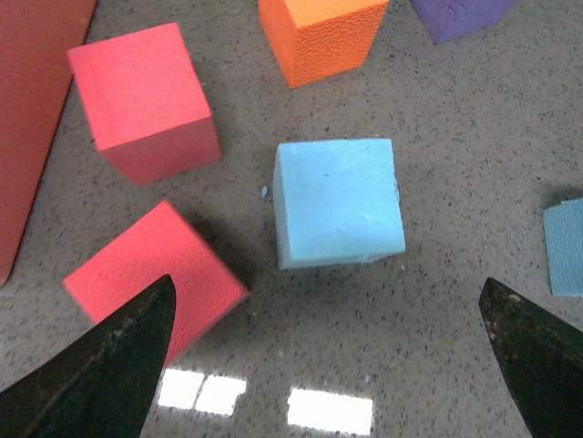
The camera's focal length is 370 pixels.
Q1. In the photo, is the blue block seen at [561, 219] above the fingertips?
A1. Yes

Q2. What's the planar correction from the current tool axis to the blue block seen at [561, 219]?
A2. Right by 16.9 centimeters / down by 4.6 centimeters

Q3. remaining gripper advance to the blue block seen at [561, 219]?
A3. Roughly 12.9 centimeters

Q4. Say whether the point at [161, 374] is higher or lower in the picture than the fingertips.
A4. Lower

